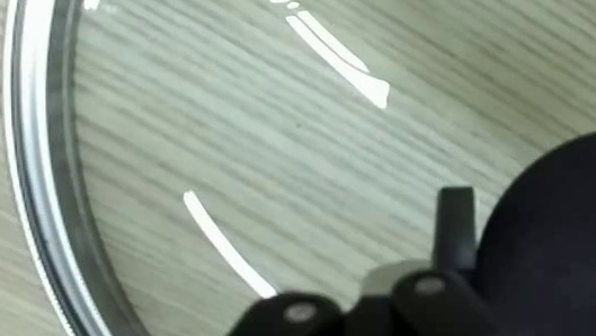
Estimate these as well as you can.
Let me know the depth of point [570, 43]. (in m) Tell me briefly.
The depth of point [570, 43] is 0.203m.
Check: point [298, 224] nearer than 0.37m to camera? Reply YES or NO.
YES
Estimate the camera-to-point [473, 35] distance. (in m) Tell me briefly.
Along the camera's viewing axis, point [473, 35] is 0.206m out.
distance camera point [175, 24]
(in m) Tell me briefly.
The camera is separated from point [175, 24] by 0.218m.
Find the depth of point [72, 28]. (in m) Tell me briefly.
The camera sees point [72, 28] at a depth of 0.222m.
